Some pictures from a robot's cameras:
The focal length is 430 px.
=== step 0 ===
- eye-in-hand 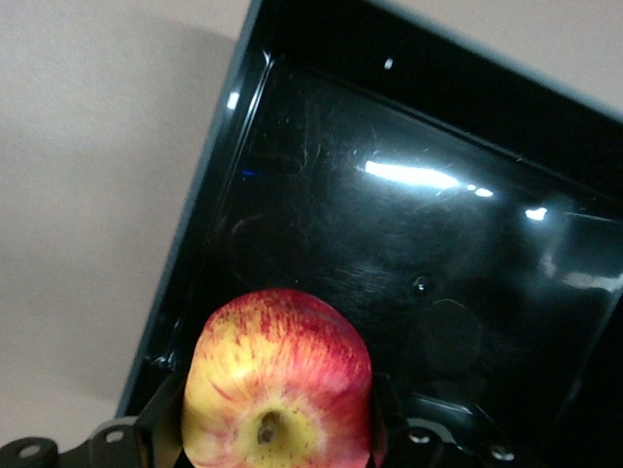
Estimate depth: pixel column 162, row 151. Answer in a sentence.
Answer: It's 10.5 inches away.
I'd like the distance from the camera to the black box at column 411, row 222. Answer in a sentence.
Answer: It's 11.5 inches away.
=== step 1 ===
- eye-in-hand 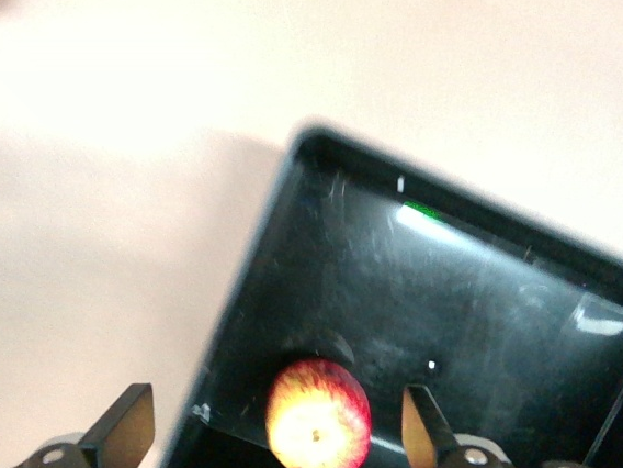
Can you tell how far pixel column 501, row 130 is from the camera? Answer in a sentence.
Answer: The camera is 12.1 inches from pixel column 501, row 130.
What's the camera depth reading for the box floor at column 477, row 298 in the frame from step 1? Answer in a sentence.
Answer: Its depth is about 12.6 inches.
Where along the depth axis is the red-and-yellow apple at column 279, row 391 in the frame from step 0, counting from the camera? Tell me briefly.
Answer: Roughly 5.1 inches.
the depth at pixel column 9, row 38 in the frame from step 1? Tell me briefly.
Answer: Roughly 11.6 inches.
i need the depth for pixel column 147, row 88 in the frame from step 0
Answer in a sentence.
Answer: It's about 10.2 inches away.
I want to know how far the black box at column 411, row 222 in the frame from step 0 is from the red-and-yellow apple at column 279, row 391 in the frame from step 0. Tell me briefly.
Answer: Around 7.5 inches, point to point.
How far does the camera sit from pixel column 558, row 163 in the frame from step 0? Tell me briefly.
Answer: About 11.0 inches.
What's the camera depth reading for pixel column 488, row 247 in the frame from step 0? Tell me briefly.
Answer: Roughly 11.9 inches from the viewpoint.
